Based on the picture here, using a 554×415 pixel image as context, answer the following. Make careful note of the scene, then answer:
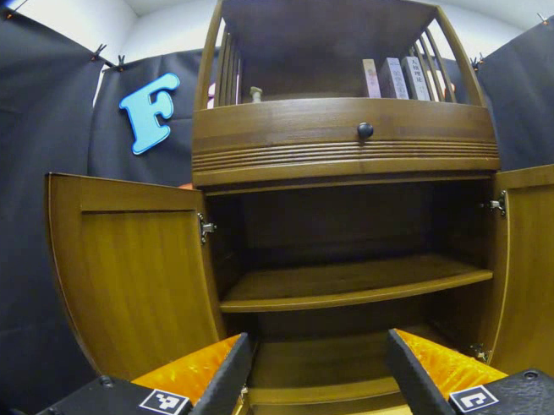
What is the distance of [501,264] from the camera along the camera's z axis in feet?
1.16

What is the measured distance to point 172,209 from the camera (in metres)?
0.34

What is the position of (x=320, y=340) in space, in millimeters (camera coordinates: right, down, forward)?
(118, 450, 712)

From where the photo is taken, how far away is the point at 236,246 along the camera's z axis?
0.64 metres

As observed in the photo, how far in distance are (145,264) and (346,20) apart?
74.8cm

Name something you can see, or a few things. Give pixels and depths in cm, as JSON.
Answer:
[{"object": "shoe cabinet", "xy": [342, 139], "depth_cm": 39.3}]

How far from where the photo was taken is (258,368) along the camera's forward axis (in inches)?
22.82

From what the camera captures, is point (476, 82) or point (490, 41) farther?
point (490, 41)

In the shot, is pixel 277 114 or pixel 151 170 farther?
pixel 151 170

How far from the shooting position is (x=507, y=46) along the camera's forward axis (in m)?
0.65

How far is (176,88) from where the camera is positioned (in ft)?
2.93

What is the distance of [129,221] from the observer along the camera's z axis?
0.849 ft

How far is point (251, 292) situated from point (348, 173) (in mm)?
302

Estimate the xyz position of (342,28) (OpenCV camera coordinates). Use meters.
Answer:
(0.151, -0.556, 0.568)

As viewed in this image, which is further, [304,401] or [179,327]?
[304,401]

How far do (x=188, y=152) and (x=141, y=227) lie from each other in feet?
2.19

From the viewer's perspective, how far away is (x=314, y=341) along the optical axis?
28.06 inches

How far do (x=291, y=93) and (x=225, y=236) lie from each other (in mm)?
549
